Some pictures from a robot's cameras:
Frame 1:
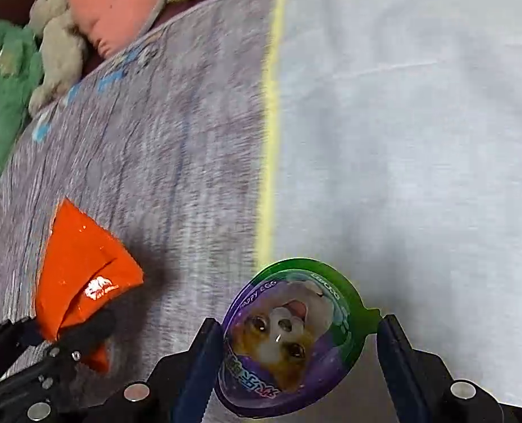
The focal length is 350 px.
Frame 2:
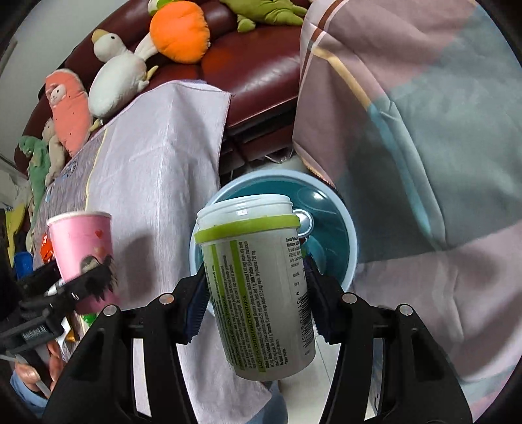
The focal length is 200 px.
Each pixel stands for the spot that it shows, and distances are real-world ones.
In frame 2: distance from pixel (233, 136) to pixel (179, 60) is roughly 45 cm
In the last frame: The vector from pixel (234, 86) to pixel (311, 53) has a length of 29 cm.
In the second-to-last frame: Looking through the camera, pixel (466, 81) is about 19 cm away.
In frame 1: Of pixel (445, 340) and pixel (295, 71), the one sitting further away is pixel (295, 71).
